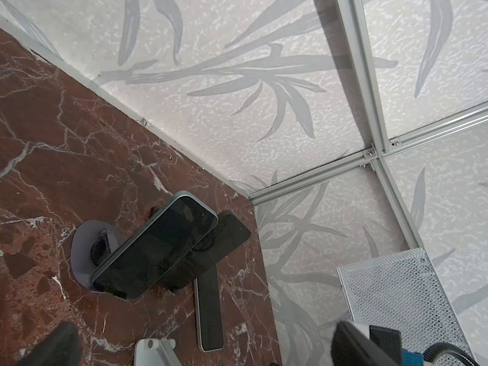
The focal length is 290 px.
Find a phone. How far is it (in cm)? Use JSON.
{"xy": [180, 223], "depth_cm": 31.5}
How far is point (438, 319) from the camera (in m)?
0.57
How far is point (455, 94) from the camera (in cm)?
64.5
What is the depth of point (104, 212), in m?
0.40
